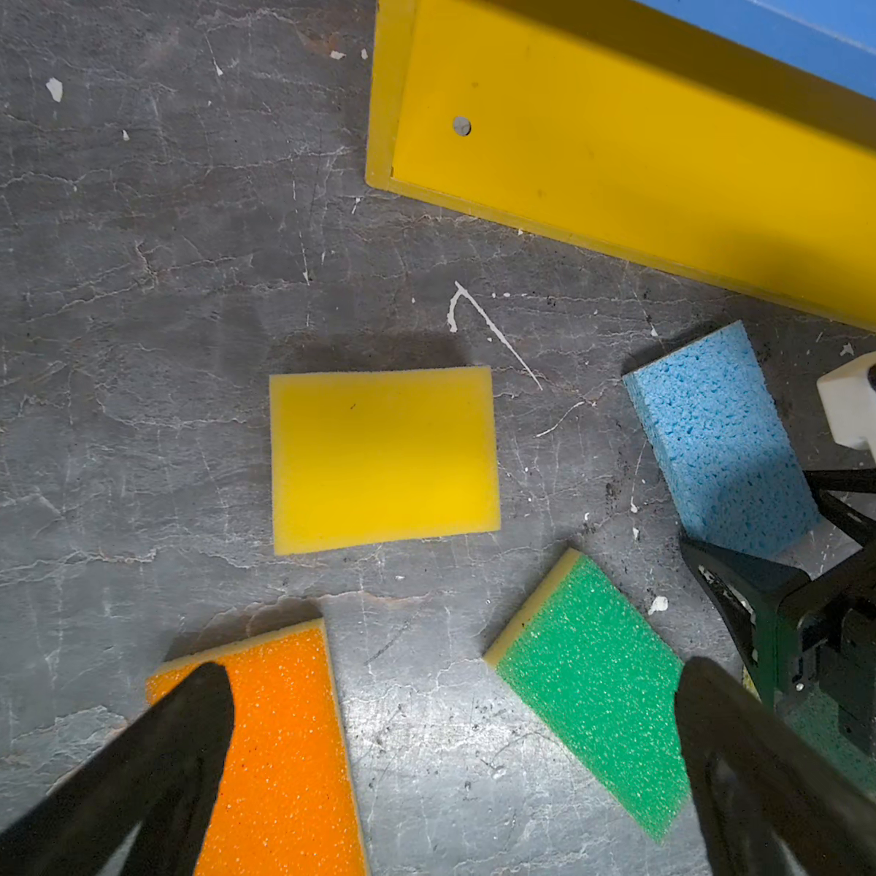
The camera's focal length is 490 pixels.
Question: After trading the spots of the yellow sponge at x=382, y=458 and the bright green sponge at x=592, y=682, which way would the bright green sponge at x=592, y=682 have moved in the picture, left or right?
A: left
B: right
Answer: A

Question: Splitting the image with a vertical line between the yellow sponge at x=382, y=458 and the bright green sponge at x=592, y=682, is the bright green sponge at x=592, y=682 in the left or right part?
A: left
B: right
Answer: B

